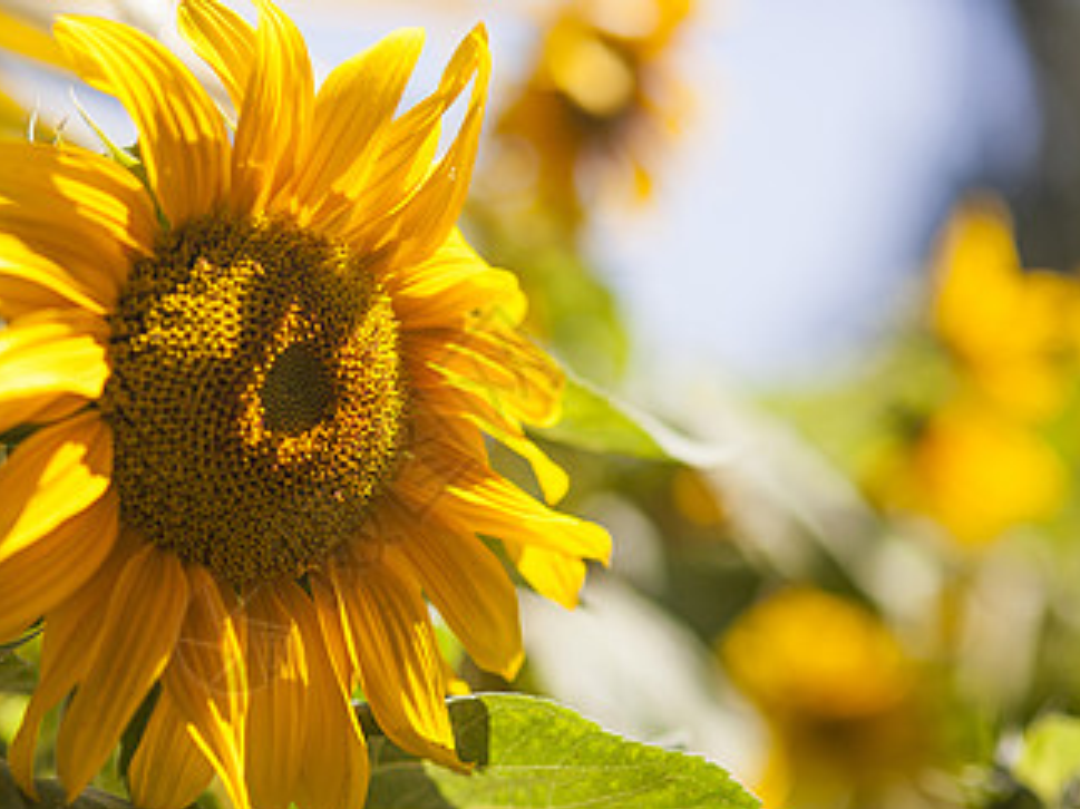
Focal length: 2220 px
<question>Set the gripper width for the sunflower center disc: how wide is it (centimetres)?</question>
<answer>8.0 centimetres.</answer>
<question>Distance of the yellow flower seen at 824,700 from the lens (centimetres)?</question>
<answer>108.4 centimetres.</answer>
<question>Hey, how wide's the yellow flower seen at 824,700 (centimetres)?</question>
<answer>10.5 centimetres.</answer>
